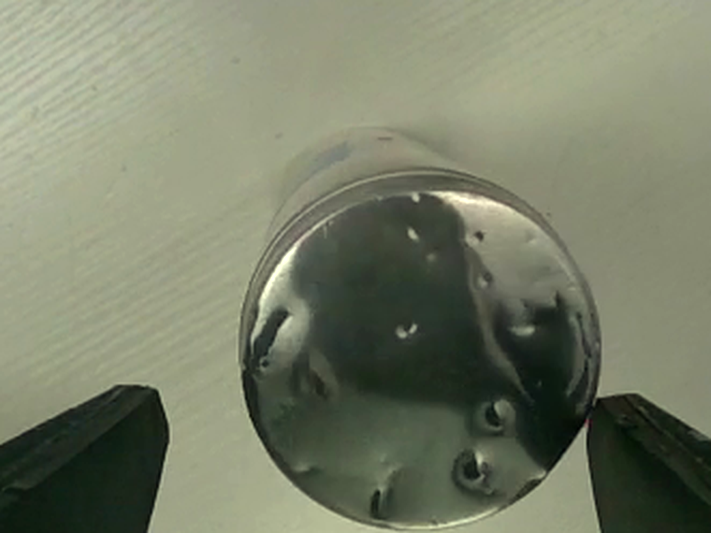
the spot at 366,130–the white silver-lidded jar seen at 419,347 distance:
14.8 centimetres
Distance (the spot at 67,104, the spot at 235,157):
5.2 centimetres
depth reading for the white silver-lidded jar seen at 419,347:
12.8 centimetres
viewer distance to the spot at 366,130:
26.5 centimetres
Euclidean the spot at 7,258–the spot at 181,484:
9.3 centimetres
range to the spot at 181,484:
28.6 centimetres
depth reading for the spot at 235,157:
26.6 centimetres
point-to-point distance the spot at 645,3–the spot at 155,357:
19.3 centimetres
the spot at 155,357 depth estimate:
27.7 centimetres
